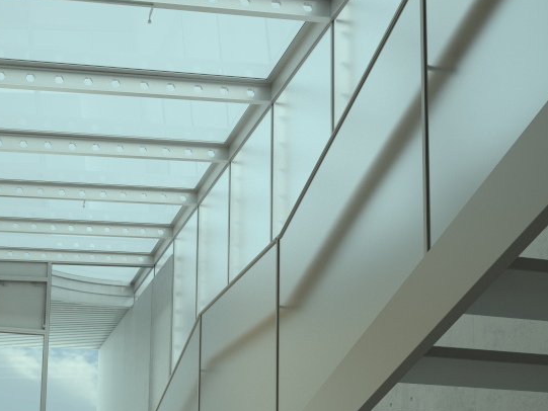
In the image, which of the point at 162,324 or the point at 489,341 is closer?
the point at 489,341

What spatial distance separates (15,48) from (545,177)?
7.63 metres

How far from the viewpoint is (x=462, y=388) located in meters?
5.37

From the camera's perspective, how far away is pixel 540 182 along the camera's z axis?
227 centimetres

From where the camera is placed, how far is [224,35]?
9163mm

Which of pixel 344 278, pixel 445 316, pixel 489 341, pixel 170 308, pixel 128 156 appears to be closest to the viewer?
pixel 445 316

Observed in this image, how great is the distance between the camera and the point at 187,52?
9390 mm

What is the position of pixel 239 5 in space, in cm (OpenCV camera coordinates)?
(-33, -173, 836)

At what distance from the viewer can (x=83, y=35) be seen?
29.2 ft

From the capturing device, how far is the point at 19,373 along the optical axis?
14704 mm

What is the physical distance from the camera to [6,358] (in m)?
14.7

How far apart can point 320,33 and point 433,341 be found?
6463mm

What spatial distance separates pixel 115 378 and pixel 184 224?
3.36 meters

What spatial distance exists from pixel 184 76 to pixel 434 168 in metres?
7.27

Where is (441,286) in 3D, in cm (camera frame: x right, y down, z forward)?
(50, 25, 264)

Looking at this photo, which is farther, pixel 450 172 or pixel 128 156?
pixel 128 156

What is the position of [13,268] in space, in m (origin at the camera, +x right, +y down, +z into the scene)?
(-4.68, 1.09, 15.34)

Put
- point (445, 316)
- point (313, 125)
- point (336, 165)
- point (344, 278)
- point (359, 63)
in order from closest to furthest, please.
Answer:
point (445, 316) → point (344, 278) → point (336, 165) → point (359, 63) → point (313, 125)

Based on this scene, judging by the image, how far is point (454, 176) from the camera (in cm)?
272

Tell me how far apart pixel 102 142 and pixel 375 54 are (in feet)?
26.8

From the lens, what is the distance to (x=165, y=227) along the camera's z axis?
48.3ft

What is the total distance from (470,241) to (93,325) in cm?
1362

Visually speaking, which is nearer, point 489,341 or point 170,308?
point 489,341
